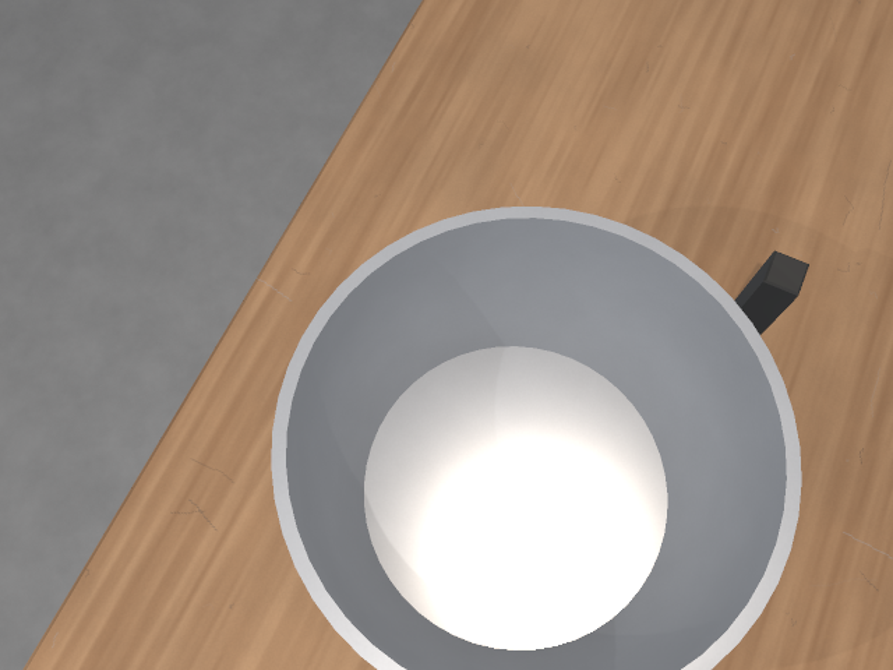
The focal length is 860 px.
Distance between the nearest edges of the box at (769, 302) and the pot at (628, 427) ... 0.033 metres
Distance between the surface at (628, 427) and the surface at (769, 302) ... 0.070 metres
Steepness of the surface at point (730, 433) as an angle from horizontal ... 80°
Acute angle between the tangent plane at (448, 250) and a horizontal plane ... 87°
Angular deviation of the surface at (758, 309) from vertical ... 0°
